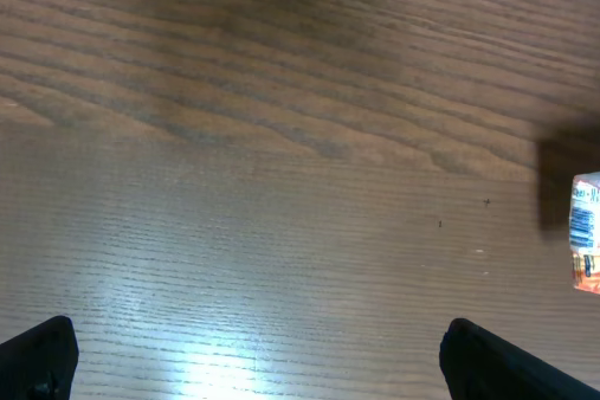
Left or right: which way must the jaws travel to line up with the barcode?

right

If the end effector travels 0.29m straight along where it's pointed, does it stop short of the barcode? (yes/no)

no

